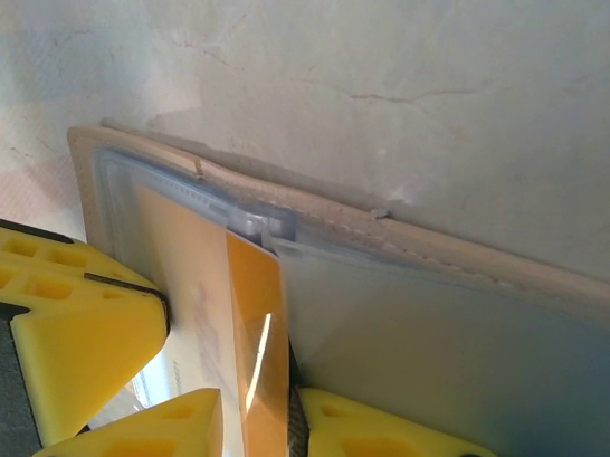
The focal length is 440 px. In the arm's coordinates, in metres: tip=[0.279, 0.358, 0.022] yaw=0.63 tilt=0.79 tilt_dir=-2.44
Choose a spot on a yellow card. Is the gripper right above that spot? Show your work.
Yellow card: pixel (256, 311)
Spot straight below the gripper: (269, 401)
Gap right in the picture: about -0.005 m
Gap up in the picture: about 0.021 m
Picture right, in the arm's axes = (cos(yaw), sin(yaw)) = (cos(0.63), sin(0.63)) = (0.808, 0.589)
Picture up, in the arm's axes = (-sin(yaw), cos(yaw)) = (-0.589, 0.808)
Move = gap right * picture right + gap up * picture up = -0.005 * (0.808, 0.589) + 0.021 * (-0.589, 0.808) = (-0.016, 0.014) m
Goal = tip + move = (0.279, 0.358) + (-0.016, 0.014) = (0.263, 0.372) m
Distance to move = sqrt((-0.016)^2 + 0.014^2) = 0.021 m
Lined up (within 0.02 m)? 0.021 >= 0.02, so no
